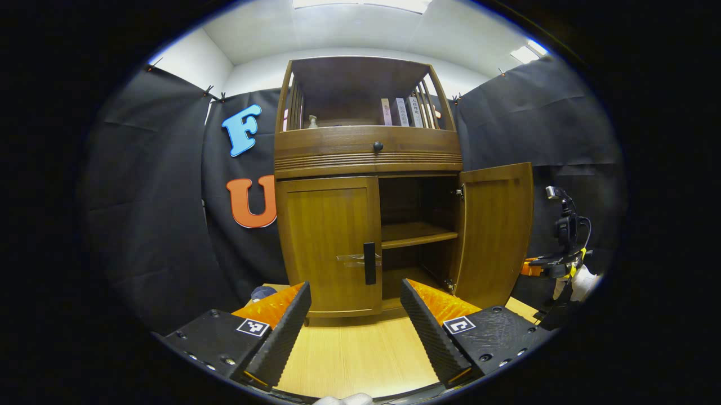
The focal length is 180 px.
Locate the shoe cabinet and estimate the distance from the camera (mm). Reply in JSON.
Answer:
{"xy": [365, 185], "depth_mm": 447}

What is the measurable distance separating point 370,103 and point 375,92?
8.0 cm

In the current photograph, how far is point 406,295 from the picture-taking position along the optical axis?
0.429 feet

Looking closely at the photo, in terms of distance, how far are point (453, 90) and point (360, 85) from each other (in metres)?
0.977

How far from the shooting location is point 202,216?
0.674m

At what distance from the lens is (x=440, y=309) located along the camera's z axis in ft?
0.296

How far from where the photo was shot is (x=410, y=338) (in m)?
0.412

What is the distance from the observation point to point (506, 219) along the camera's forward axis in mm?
315

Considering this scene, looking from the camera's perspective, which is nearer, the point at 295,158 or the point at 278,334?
the point at 278,334

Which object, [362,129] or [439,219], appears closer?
[362,129]

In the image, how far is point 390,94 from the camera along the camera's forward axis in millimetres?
702

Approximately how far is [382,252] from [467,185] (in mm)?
535

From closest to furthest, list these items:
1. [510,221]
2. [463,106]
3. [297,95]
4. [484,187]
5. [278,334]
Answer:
[278,334], [510,221], [484,187], [297,95], [463,106]

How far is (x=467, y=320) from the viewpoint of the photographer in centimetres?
6.4

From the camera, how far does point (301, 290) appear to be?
126 millimetres

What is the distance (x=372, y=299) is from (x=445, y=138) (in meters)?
0.604

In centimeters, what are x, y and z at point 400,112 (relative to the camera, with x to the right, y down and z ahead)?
(17.6, -43.1, 63.0)

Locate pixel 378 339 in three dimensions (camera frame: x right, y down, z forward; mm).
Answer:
(69, 498, 434)
